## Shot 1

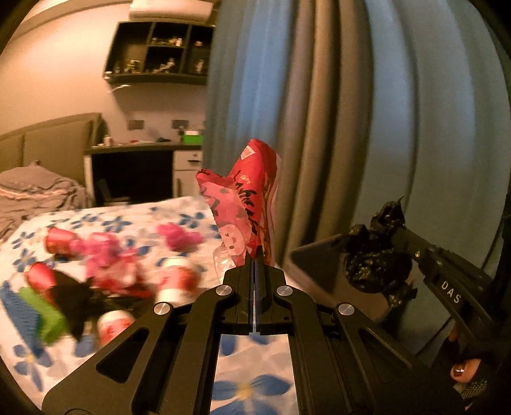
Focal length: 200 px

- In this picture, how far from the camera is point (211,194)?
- 0.138 m
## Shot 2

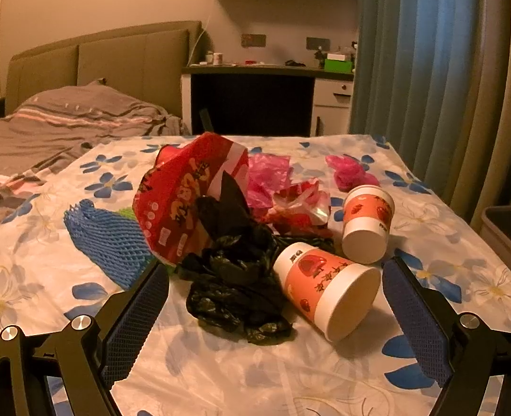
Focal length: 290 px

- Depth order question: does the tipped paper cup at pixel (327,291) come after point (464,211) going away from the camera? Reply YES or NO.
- NO
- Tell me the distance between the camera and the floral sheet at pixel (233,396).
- 0.189 m
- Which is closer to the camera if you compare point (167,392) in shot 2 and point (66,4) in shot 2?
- Point (167,392) in shot 2
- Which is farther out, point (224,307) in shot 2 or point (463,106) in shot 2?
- Point (463,106) in shot 2
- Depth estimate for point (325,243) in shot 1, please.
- 0.458 m
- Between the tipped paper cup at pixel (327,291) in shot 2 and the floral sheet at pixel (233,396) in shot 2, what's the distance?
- 0.112 m
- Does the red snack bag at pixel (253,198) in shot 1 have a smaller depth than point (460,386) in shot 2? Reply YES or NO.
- NO
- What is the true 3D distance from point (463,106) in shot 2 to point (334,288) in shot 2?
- 0.639 m
